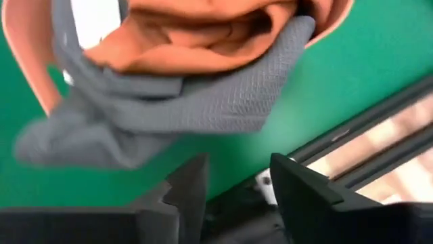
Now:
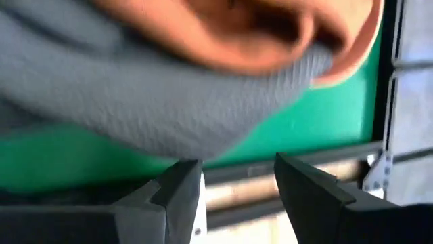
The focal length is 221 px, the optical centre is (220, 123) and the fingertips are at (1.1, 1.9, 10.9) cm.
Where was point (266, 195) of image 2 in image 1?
[369, 154]
